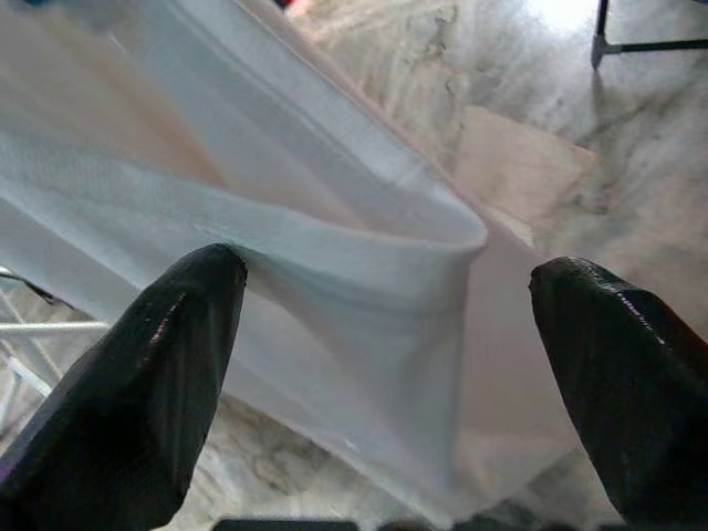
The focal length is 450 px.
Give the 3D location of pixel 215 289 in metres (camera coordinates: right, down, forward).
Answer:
(-0.025, 0.005, 0.080)

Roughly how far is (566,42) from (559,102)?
18.9 cm

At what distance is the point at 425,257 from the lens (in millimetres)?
95

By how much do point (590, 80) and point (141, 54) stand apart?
3.446 feet

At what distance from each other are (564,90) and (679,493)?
3.452 feet

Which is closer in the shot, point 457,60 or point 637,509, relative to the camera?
point 637,509

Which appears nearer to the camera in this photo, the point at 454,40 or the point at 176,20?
the point at 176,20

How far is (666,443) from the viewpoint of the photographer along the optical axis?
0.061 meters

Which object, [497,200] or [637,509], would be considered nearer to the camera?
[637,509]

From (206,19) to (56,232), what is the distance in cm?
5.9

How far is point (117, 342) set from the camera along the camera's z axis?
0.063 metres

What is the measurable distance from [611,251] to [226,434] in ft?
2.464

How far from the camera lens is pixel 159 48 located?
0.339ft

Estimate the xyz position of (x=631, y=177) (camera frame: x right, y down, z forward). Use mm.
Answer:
(496, -153, 802)

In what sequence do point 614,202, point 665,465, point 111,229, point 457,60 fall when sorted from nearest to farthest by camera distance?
point 665,465, point 111,229, point 614,202, point 457,60

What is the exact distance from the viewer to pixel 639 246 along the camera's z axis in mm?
733

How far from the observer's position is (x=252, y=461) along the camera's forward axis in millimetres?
790

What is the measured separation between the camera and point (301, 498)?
731 mm

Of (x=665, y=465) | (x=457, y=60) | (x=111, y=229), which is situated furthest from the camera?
(x=457, y=60)

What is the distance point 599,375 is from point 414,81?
1.182 metres

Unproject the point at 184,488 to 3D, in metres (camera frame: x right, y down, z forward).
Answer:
(-0.026, 0.035, 0.069)

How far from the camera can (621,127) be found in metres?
0.858

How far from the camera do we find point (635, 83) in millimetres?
894
